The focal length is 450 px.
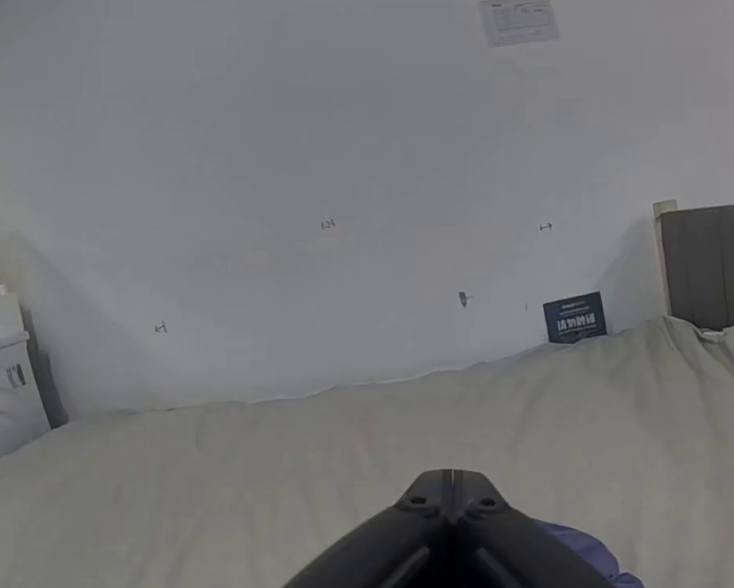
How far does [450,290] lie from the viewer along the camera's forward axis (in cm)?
125.0

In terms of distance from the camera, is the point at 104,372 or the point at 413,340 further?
the point at 104,372

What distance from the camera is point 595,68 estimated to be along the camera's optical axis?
1.11 m

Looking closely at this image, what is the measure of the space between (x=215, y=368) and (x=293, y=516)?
0.87 m

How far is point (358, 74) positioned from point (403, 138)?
241 mm

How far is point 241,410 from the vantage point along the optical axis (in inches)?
46.96

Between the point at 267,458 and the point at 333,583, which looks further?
the point at 267,458

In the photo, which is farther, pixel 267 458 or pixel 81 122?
pixel 81 122

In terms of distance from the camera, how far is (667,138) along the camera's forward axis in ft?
3.59

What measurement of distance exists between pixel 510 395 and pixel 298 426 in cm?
47.1

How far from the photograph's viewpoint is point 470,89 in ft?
3.87

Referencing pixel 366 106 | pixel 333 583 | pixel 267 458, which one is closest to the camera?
pixel 333 583

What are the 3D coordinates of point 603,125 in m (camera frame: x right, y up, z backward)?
(0.673, 0.497, -1.126)

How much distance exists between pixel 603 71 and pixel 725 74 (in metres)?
0.47

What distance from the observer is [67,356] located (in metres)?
1.50

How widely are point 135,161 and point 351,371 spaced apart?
3.244 ft

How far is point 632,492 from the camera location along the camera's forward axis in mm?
437

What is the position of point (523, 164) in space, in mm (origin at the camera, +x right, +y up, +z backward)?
(433, 367, -1179)

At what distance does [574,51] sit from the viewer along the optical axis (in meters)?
1.11

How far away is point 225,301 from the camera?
4.469ft

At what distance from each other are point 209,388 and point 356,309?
55.7cm

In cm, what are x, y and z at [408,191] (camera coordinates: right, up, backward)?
(11.1, 28.7, -124.0)

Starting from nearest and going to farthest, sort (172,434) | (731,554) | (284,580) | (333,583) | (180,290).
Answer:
(333,583)
(731,554)
(284,580)
(172,434)
(180,290)
